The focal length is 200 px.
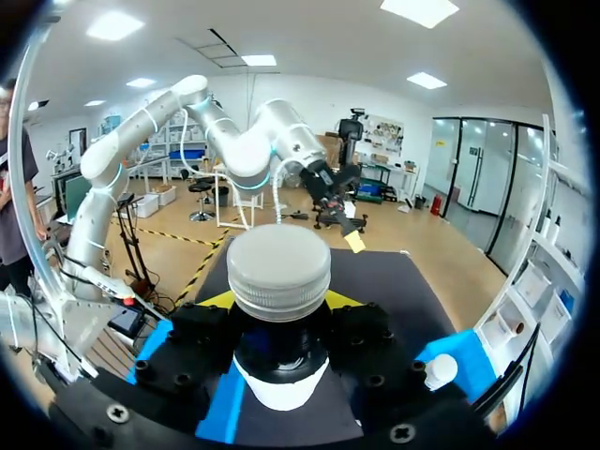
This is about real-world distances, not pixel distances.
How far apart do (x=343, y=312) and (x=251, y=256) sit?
0.160 ft

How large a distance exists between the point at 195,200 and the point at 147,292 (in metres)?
2.080

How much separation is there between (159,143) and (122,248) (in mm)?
3200

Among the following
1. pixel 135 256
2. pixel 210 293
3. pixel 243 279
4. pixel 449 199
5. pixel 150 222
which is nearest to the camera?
pixel 243 279

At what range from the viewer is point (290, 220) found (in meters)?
2.700

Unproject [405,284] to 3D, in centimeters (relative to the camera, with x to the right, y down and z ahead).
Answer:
(36.3, 20.4, 52.1)

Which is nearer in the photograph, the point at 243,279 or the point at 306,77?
the point at 243,279

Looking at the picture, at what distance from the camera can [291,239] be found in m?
0.086

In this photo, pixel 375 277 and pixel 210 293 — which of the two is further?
pixel 375 277

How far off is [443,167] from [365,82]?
106.06 inches

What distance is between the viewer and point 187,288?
4.391 ft

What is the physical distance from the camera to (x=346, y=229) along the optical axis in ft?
1.078

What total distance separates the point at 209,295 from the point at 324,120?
169.09 inches

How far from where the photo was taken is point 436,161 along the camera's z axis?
379.6 centimetres

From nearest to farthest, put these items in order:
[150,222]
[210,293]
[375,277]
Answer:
[210,293] → [375,277] → [150,222]

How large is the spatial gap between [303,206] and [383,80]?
320.3cm

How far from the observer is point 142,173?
3.913 metres

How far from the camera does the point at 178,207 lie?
105.19 inches

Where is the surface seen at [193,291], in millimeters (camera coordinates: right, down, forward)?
(-732, 548, 1324)

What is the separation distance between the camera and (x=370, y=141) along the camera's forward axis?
403.6cm

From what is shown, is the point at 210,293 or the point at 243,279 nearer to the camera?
the point at 243,279

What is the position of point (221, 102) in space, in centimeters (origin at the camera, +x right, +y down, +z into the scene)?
(-150.5, -260.8, 368.6)

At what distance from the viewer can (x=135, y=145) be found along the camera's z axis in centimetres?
40.9
